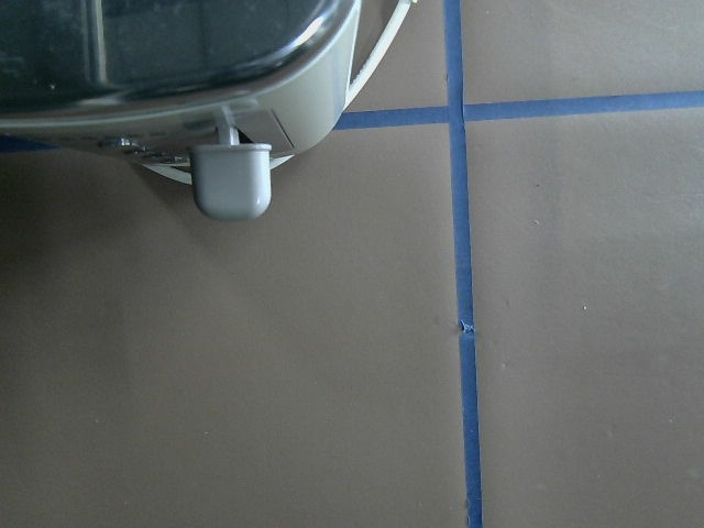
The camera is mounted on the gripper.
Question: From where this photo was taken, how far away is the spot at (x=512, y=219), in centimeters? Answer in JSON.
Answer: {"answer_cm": 32.0}

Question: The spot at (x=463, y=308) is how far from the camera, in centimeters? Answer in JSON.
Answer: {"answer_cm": 32.5}

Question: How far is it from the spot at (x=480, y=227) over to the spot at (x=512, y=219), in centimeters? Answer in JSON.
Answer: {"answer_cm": 2.1}

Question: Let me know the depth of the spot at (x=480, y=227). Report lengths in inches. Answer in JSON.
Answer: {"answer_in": 12.6}

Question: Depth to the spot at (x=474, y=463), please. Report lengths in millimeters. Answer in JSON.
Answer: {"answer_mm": 337}

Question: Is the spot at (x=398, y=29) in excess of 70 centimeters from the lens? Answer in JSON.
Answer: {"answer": false}

